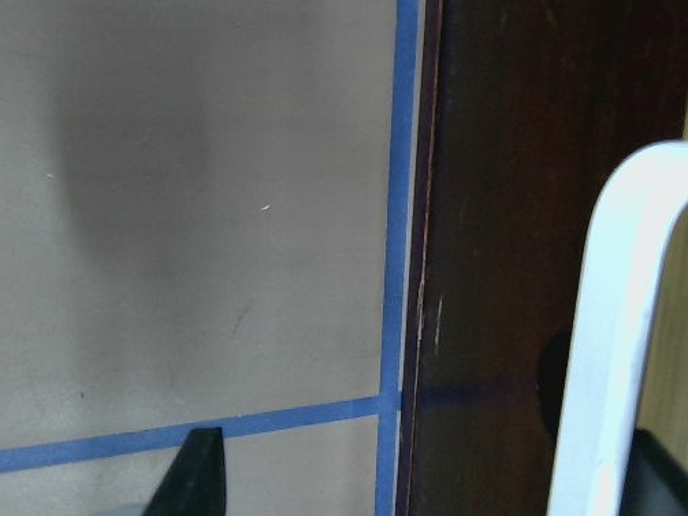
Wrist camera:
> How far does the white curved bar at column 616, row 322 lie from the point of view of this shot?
116 mm
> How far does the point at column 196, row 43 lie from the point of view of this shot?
239 mm
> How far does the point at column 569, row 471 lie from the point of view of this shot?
131 mm
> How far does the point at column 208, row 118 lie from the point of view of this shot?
249 mm
